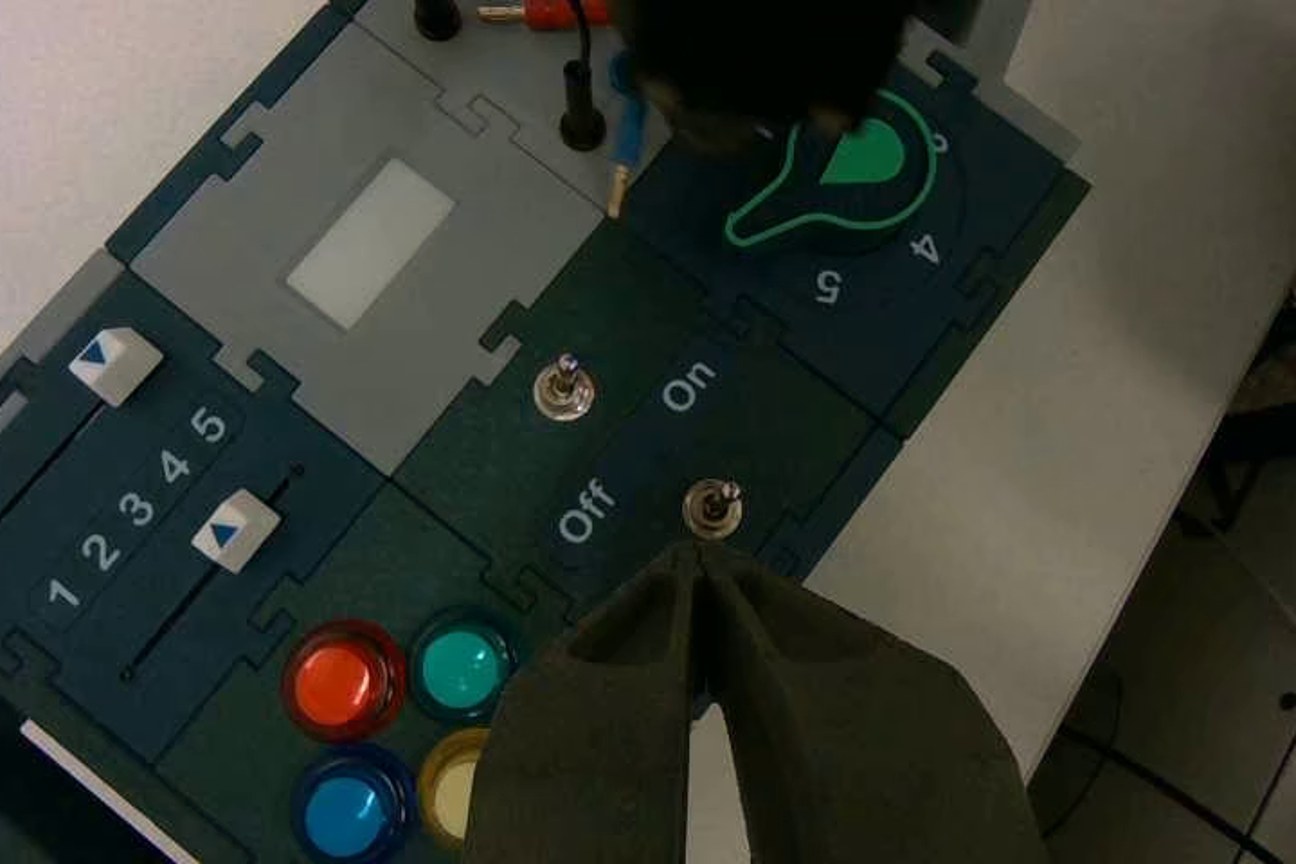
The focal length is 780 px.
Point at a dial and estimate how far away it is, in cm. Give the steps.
Position in the image: (861, 161)
Edge pixels: (726, 232), (934, 145)
Size in pixels = √((934 − 726)² + (232 − 145)²) = 225 px
Real size ≈ 6.1 cm
Distance = focal length × real size / size in pixels = 780 × 6.1 / 225 = 21.1 cm
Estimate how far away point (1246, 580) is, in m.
0.458
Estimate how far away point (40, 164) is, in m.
0.324
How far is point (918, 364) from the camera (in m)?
0.227
